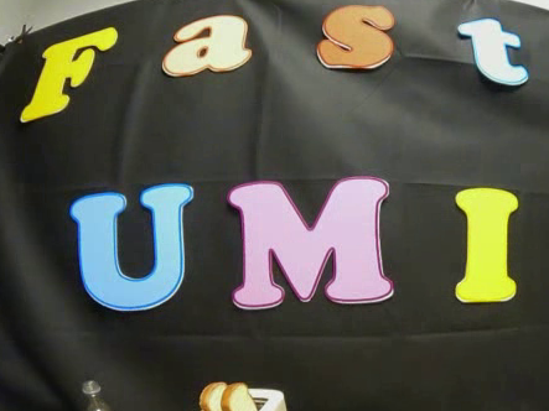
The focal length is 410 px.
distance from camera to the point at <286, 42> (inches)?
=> 39.1 inches
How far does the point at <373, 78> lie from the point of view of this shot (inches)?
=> 37.9 inches
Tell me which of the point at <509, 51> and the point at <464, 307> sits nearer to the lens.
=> the point at <464, 307>
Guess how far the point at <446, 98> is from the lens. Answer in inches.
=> 37.1 inches
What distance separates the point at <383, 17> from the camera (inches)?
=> 39.5 inches
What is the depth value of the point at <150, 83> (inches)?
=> 39.3 inches
